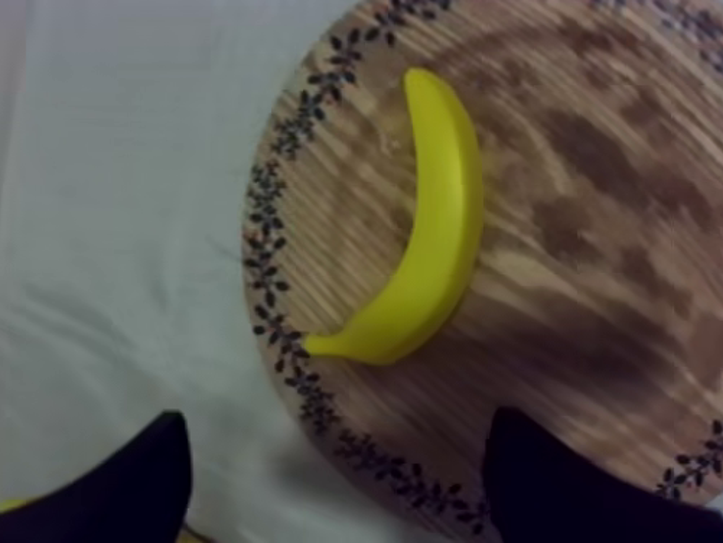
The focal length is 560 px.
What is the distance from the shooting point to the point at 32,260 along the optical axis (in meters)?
0.42

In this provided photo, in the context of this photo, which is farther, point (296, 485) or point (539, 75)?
point (296, 485)

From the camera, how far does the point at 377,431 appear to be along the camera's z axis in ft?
1.03

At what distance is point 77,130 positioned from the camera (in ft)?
1.31

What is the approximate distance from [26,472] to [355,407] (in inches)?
14.74

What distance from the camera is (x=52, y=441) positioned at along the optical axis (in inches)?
17.52

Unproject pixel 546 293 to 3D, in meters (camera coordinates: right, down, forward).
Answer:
(0.097, 0.012, 0.283)

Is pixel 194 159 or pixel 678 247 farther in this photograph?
pixel 194 159

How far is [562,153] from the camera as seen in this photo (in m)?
0.27

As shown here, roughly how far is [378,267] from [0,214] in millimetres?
316

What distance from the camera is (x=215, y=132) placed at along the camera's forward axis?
0.35m

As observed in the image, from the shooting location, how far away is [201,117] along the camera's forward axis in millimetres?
356

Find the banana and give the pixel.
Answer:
(426, 231)

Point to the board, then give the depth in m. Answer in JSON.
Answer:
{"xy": [621, 246], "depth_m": 0.265}

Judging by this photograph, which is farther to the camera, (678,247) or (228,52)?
(228,52)

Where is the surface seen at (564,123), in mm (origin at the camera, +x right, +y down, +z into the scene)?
(107, -77, 271)

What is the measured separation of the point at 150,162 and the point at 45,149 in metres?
0.12

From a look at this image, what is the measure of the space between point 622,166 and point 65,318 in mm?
426

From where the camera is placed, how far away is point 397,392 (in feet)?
1.02
